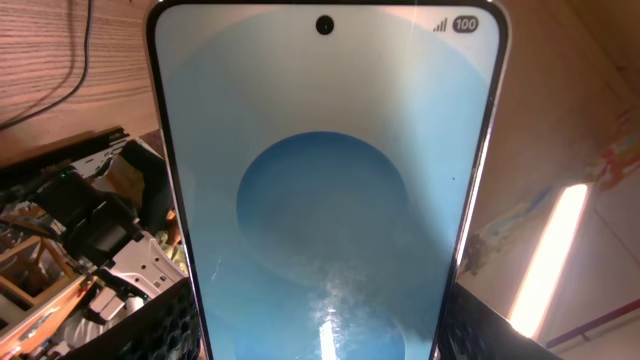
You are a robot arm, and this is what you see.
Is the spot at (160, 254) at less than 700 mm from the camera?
yes
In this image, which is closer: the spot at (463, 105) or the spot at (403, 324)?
the spot at (463, 105)
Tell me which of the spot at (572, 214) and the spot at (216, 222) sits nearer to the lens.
the spot at (216, 222)
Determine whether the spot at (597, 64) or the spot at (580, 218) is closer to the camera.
the spot at (597, 64)
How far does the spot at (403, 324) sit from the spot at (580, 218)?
~2478 mm
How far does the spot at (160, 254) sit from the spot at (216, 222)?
~434 mm
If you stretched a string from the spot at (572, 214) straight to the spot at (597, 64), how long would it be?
~1669 mm
